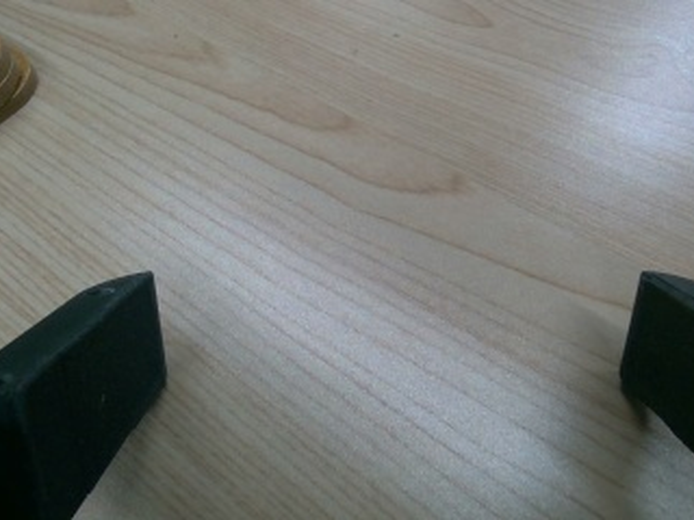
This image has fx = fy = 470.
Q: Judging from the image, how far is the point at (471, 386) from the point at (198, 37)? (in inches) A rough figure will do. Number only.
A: 5
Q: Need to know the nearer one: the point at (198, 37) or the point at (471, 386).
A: point at (471, 386)
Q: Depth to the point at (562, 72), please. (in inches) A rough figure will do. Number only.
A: 5
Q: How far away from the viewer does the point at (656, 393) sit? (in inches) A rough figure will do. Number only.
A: 3
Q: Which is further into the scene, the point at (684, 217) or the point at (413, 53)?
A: point at (413, 53)
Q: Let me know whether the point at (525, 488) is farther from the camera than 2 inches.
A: yes
